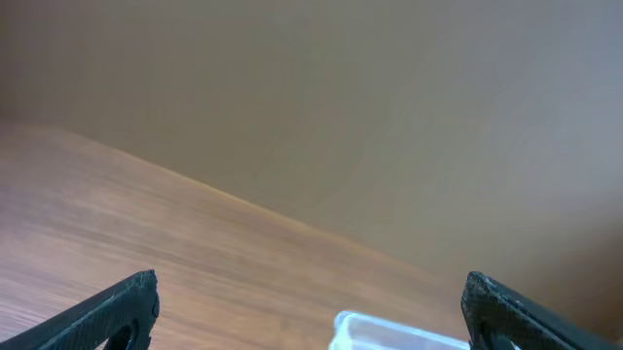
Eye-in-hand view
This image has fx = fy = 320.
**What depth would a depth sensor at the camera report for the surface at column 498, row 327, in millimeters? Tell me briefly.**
Somewhere near 78 millimetres.

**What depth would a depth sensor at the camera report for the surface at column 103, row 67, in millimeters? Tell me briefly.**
Somewhere near 537 millimetres.

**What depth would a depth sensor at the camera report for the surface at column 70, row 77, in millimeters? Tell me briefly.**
Somewhere near 544 millimetres.

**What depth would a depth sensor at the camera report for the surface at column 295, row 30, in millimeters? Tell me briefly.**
Somewhere near 513 millimetres.

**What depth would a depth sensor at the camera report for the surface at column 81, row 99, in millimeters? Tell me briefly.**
Somewhere near 559 millimetres.

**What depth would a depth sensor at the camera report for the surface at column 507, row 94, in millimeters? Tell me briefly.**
Somewhere near 555 millimetres.

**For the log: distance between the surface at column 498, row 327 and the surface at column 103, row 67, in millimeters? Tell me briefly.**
Best guess: 652 millimetres.

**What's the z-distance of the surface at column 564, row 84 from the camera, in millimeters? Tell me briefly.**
547 millimetres or so.

